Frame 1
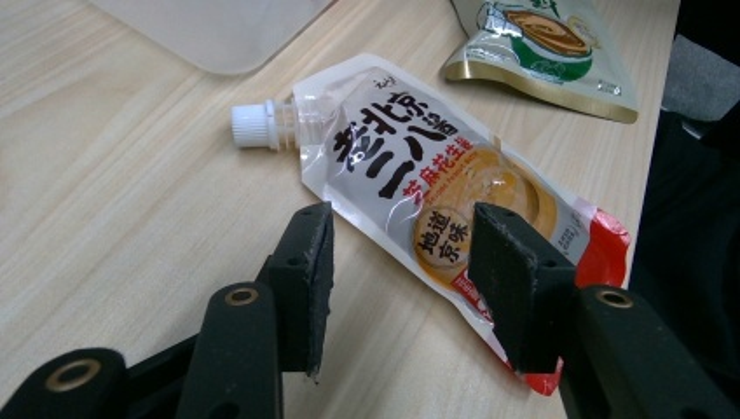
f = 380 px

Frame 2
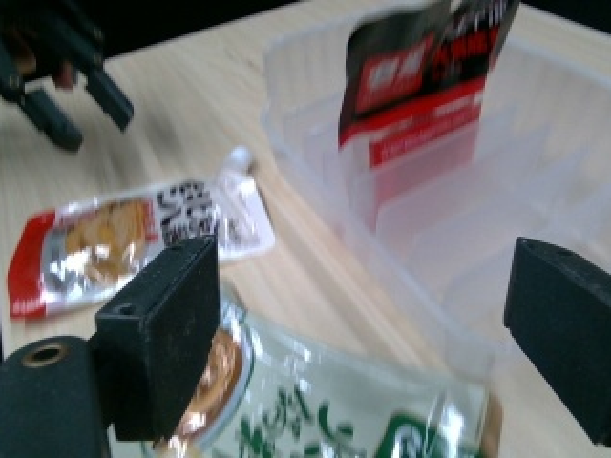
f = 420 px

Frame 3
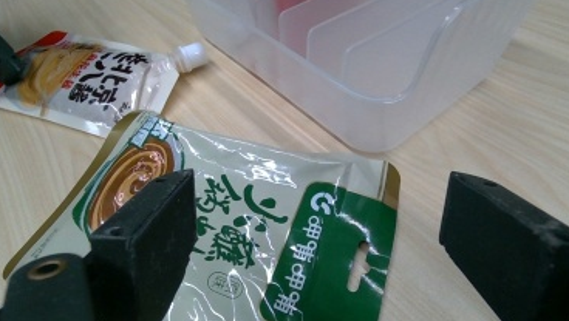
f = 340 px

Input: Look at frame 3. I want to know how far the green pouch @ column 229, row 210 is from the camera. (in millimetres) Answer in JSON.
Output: {"value_mm": 173}
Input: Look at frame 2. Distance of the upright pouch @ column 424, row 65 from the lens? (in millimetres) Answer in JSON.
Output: {"value_mm": 202}
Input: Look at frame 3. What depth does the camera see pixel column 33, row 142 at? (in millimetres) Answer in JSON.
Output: {"value_mm": 231}
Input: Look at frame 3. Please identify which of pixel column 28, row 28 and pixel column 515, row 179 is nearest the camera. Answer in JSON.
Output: {"value": "pixel column 515, row 179"}
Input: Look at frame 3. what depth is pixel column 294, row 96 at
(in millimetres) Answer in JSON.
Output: {"value_mm": 220}
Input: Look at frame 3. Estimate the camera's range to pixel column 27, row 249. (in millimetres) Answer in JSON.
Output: {"value_mm": 175}
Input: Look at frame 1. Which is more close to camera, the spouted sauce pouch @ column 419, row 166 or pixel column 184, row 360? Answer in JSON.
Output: {"value": "pixel column 184, row 360"}
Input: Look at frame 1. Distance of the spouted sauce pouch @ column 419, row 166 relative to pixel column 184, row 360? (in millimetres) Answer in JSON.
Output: {"value_mm": 114}
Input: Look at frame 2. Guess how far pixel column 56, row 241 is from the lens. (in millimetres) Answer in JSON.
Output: {"value_mm": 270}
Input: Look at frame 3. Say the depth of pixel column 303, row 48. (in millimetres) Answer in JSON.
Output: {"value_mm": 204}
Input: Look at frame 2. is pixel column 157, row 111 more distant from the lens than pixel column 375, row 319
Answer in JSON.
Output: {"value": true}
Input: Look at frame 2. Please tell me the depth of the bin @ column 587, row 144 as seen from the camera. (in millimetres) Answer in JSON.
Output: {"value_mm": 225}
